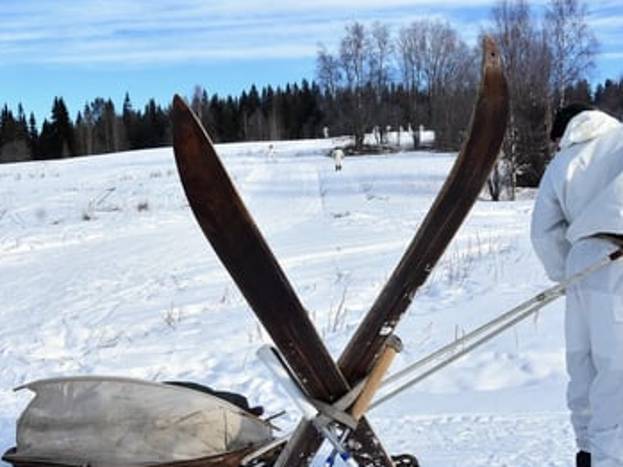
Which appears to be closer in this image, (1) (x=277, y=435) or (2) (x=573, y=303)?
(2) (x=573, y=303)

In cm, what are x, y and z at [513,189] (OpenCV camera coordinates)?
(569, -123, 2521)

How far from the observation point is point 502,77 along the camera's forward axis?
2522 mm

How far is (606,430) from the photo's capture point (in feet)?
13.6

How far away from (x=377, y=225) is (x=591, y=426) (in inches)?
546

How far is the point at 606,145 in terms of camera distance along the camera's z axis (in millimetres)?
4324

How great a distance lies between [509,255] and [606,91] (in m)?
68.6

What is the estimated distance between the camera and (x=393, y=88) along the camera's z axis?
7252 centimetres

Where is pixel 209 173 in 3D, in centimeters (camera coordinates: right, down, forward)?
(-25, -15, 223)

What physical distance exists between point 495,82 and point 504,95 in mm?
64

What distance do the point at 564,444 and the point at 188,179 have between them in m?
3.90

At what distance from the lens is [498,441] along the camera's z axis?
552cm

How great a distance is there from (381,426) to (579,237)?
7.71 feet

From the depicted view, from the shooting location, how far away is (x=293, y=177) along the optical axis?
3505 cm

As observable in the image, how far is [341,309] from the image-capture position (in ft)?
31.2

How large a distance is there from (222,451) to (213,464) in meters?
0.10

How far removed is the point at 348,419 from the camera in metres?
2.51

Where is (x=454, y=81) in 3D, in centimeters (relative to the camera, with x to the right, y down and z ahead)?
(955, -1020, 6009)

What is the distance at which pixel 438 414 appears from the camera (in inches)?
247

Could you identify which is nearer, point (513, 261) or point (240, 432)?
point (240, 432)

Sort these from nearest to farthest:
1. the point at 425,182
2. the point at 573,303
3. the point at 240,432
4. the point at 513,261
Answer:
the point at 573,303 → the point at 240,432 → the point at 513,261 → the point at 425,182

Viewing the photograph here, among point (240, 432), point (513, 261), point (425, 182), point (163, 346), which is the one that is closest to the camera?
point (240, 432)

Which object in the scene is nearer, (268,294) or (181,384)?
(268,294)
